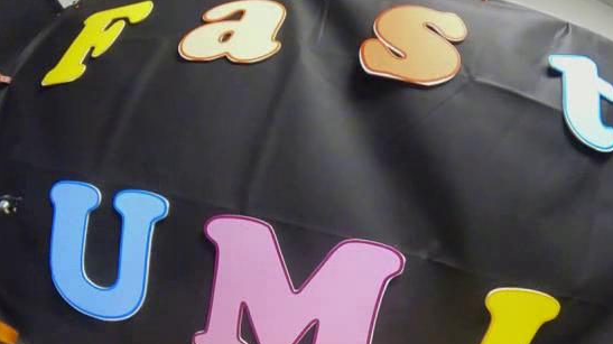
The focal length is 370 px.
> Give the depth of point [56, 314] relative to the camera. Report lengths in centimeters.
61.8 centimeters.
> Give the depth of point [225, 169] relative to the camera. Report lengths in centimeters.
66.1 centimeters.
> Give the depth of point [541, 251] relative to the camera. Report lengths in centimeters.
56.3 centimeters.
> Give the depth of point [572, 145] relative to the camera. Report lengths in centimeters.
61.3 centimeters.
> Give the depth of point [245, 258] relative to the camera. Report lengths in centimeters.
61.2 centimeters.
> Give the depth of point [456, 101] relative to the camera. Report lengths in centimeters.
66.9 centimeters.
